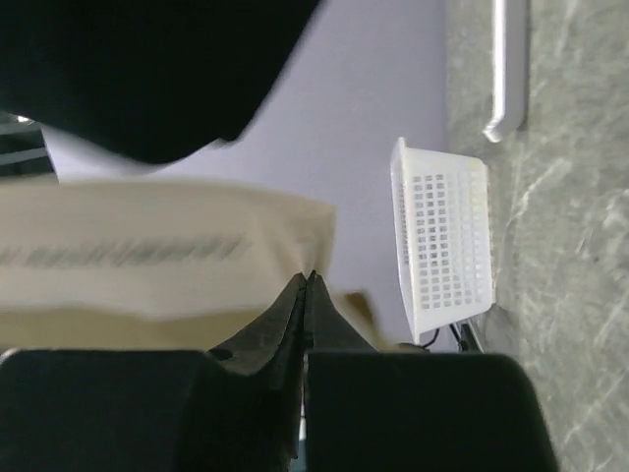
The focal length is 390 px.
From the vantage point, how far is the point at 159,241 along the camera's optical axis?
0.175 meters

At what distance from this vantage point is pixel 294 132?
77.4cm

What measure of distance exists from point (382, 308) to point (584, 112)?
695 millimetres

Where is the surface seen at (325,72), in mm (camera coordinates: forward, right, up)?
(725, 7, 305)

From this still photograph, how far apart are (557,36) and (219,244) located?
283 mm

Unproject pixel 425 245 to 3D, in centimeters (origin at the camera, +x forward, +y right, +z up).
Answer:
(45.9, 12.2, -1.3)

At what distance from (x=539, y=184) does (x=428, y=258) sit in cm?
16.1

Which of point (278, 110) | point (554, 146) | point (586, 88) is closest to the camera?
point (586, 88)

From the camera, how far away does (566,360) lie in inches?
12.04

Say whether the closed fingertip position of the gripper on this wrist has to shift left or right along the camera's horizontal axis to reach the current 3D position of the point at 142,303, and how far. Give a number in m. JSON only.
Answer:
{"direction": "left", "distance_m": 0.078}

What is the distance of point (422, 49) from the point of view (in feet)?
2.267

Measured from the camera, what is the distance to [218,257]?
6.76 inches

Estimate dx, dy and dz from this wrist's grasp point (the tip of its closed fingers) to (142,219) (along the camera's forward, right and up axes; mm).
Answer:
(25, -76, 25)

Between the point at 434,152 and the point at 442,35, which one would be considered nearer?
the point at 434,152

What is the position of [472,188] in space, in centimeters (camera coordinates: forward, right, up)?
(47.2, 18.4, 5.6)

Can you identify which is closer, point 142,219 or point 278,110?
point 142,219

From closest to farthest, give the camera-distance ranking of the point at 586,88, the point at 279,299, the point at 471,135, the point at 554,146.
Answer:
1. the point at 279,299
2. the point at 586,88
3. the point at 554,146
4. the point at 471,135

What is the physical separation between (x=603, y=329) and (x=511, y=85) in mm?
216

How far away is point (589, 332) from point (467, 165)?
0.832 feet

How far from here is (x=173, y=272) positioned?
0.175 m

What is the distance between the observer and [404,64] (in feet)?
2.308

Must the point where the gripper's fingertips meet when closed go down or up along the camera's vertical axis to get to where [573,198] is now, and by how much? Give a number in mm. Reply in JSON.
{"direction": "up", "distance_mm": 44}

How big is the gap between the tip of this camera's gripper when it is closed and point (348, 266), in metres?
0.726

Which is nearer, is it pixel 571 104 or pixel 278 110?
pixel 571 104

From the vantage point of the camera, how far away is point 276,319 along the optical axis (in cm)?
9.7

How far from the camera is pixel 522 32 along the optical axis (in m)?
0.328

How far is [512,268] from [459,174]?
12.7 centimetres
